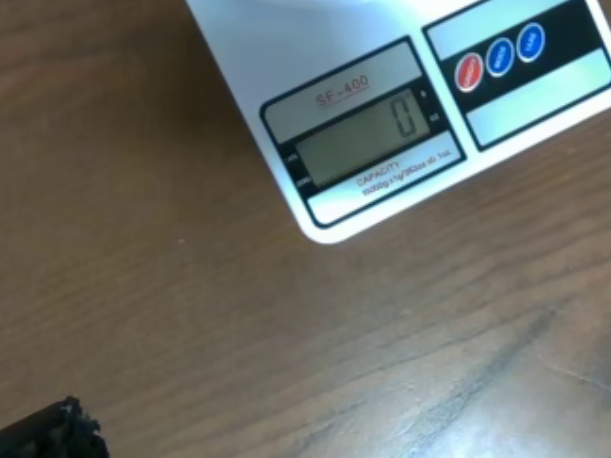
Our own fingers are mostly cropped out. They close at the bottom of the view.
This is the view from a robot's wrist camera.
Is the arm lined up on the scale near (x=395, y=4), give or take 20 millimetres? Answer yes or no.
Answer:
No.
How far from the camera would you say the scale is? Use a full sentence.
Answer:
In camera coordinates, the scale has a depth of 245 millimetres.
